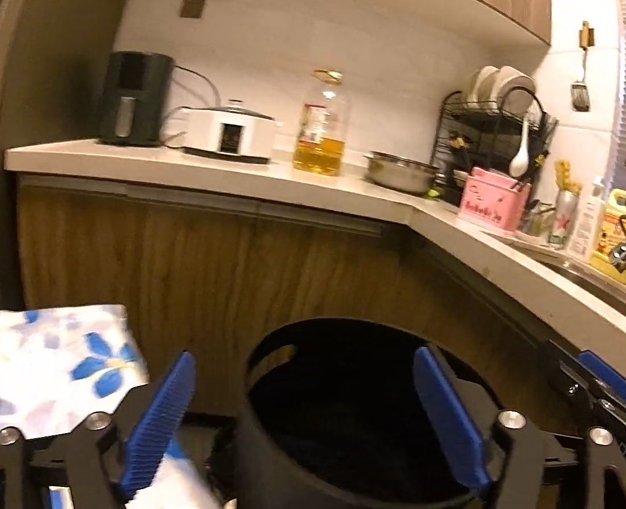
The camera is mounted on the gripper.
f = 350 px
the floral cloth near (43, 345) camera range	0.288 m
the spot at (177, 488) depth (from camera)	0.198 m
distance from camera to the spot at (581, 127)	0.805 m
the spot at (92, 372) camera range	0.281 m
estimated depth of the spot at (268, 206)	0.732 m
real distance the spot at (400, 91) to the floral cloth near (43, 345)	1.354 m
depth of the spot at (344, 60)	1.148 m
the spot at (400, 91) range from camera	1.222 m
